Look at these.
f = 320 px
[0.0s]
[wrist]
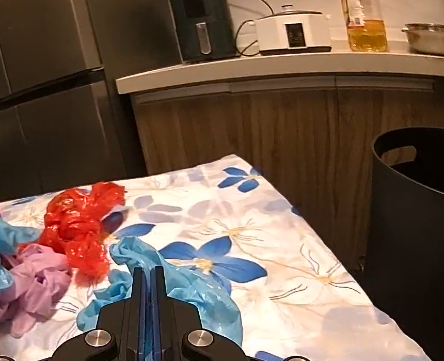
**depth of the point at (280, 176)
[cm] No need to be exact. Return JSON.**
{"estimate_cm": 91}

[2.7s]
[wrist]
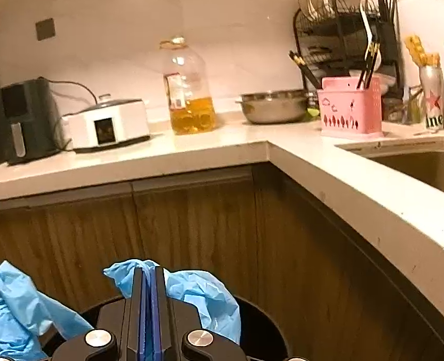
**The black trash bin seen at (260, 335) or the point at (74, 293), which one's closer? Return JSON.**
{"estimate": "black trash bin seen at (260, 335)"}

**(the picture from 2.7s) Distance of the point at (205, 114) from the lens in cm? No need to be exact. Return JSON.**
{"estimate_cm": 105}

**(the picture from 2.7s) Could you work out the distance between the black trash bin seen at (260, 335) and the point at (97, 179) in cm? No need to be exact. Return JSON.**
{"estimate_cm": 57}

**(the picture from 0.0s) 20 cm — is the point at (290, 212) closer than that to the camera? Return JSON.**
{"estimate": false}

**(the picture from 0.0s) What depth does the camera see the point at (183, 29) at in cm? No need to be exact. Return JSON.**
{"estimate_cm": 109}

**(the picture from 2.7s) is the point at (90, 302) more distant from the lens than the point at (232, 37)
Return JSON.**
{"estimate": false}

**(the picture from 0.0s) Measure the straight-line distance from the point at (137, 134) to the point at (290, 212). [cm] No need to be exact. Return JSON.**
{"estimate_cm": 75}

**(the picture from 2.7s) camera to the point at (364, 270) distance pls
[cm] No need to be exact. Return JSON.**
{"estimate_cm": 37}

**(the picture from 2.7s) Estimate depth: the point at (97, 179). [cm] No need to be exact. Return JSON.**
{"estimate_cm": 71}

